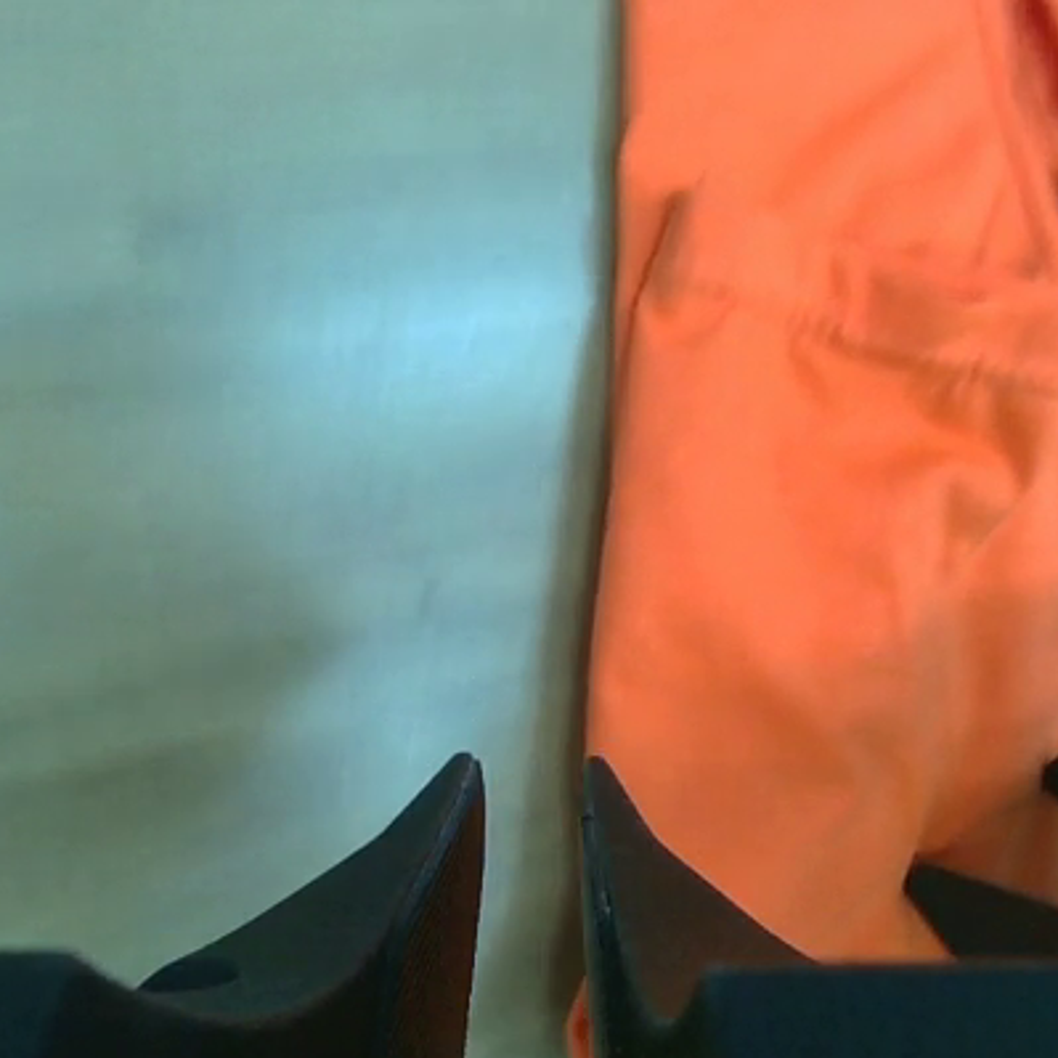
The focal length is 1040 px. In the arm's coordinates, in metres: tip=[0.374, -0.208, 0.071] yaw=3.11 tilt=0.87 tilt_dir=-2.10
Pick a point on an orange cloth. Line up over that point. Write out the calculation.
Orange cloth: at (947, 245)
Spot straight below the gripper: (397, 716)
Offset right in the picture ≈ 0.135 m
Offset up in the picture ≈ 0.099 m
Picture right, in the arm's axes = (cos(yaw), sin(yaw)) = (cos(3.11), sin(3.11)) = (-1.000, 0.032)
Picture up, in the arm's axes = (-sin(yaw), cos(yaw)) = (-0.032, -1.000)
Move = offset right × picture right + offset up × picture up = 0.135 × (-1.000, 0.032) + 0.099 × (-0.032, -1.000) = (-0.138, -0.095) m
New position = tip + move = (0.374, -0.208) + (-0.138, -0.095) = (0.236, -0.303) m
Distance to move = √((-0.138)² + (-0.095)²) = 0.168 m
Lined up before the move (within 0.02 m)? 0.168 ≥ 0.02, so no
